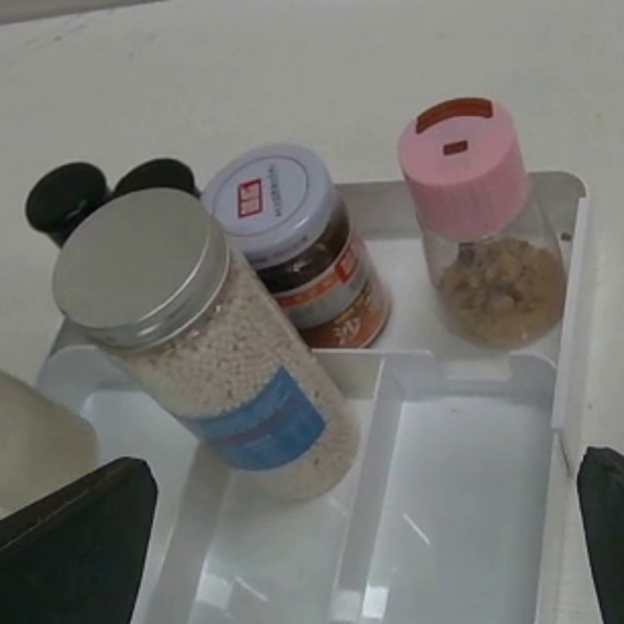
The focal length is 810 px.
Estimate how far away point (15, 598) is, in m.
0.10
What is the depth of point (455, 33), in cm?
51.6
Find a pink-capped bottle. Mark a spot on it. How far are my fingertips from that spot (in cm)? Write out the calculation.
Where the fingertips would meet: pixel (364, 472), depth ≈ 14.9 cm
Pink-capped bottle: pixel (494, 257), depth ≈ 33.1 cm
Forward = object depth - fingertip depth = 33.1 - 14.9 = 18.2 cm
Right of the fingertips ≈ 4.8 cm
Down from the fingertips ≈ -6.5 cm
Total distance = sqrt(forward^2 + right^2 + down^2) = sqrt(18.2^2 + 4.8^2 + (-6.5)^2) = 19.9 cm
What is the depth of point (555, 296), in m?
0.36
